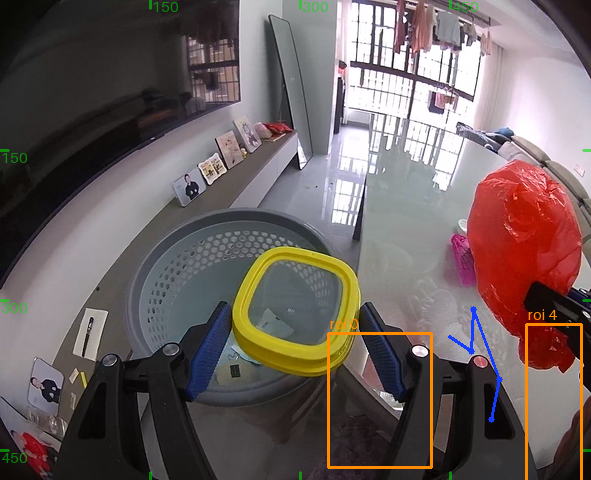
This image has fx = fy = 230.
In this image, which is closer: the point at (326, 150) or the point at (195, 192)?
the point at (195, 192)

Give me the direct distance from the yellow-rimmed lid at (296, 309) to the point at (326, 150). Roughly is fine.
245 centimetres

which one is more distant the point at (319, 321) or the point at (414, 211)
the point at (414, 211)

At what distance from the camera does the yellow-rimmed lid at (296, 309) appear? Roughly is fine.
13 centimetres

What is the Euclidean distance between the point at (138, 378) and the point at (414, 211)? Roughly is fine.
35 centimetres

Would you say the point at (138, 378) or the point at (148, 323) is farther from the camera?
the point at (148, 323)

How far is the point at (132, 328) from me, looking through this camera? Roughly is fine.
18 centimetres

